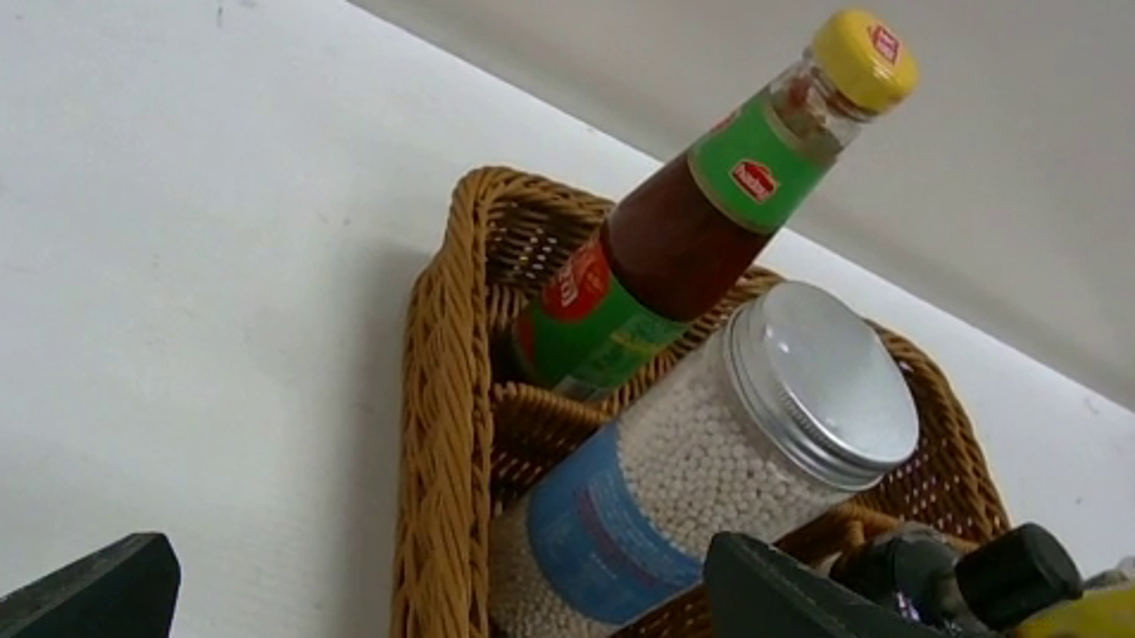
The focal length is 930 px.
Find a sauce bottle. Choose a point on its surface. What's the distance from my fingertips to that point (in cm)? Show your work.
Where the fingertips would meet: pixel (436, 555), depth ~ 14.9 cm
Sauce bottle: pixel (669, 248), depth ~ 32.1 cm
Ahead = object depth - fingertip depth = 32.1 - 14.9 = 17.2 cm
Right of the fingertips ~ 7.5 cm
Down from the fingertips ~ -8.7 cm
Total distance = sqrt(ahead**2 + right**2 + down**2) = sqrt(17.2**2 + 7.5**2 + (-8.7)**2) = 20.7 cm
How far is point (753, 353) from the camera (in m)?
0.235
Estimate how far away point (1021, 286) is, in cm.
68.8
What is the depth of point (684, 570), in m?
0.275
